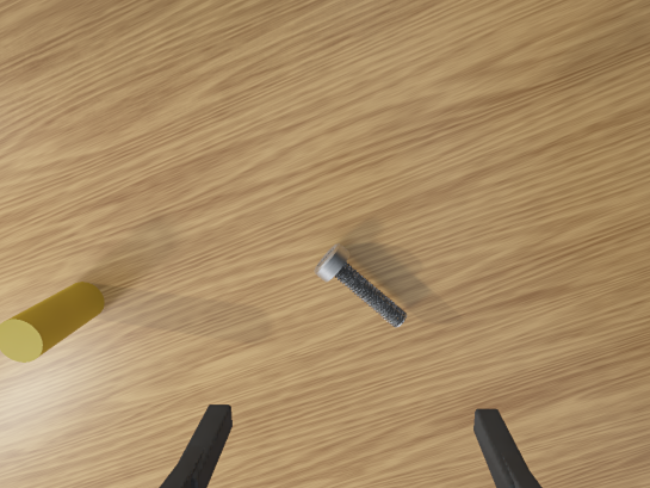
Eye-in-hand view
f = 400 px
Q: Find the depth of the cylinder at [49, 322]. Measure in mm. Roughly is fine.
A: 228
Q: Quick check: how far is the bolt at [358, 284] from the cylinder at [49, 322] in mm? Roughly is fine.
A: 169
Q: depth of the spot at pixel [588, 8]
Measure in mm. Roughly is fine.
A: 199
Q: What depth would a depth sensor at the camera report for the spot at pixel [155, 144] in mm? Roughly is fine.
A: 239
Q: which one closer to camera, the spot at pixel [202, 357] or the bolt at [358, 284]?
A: bolt at [358, 284]
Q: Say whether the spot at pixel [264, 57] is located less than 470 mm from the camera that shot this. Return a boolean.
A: True
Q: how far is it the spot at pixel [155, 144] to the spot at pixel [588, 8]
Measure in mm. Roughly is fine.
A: 249
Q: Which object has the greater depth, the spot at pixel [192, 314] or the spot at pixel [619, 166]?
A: spot at pixel [192, 314]
